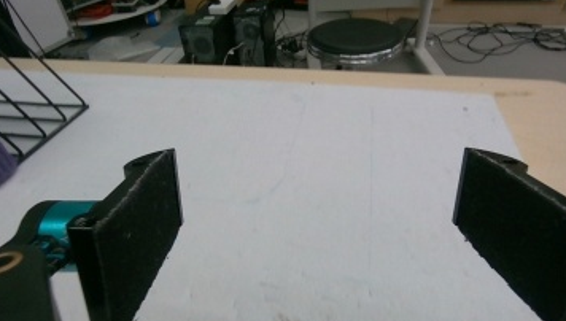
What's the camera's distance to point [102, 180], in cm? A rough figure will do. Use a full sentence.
Point [102, 180] lies at roughly 30 centimetres from the camera.

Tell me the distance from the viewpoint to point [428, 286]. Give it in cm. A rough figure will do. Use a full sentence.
The camera is separated from point [428, 286] by 21 centimetres.

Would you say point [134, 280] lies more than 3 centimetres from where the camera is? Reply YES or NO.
YES

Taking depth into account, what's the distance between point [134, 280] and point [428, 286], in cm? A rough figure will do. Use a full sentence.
The actual distance between point [134, 280] and point [428, 286] is close to 18 centimetres.

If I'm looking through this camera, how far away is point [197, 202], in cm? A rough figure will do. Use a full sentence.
Along the camera's viewing axis, point [197, 202] is 27 centimetres out.

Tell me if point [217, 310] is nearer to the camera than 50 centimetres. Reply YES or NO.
YES

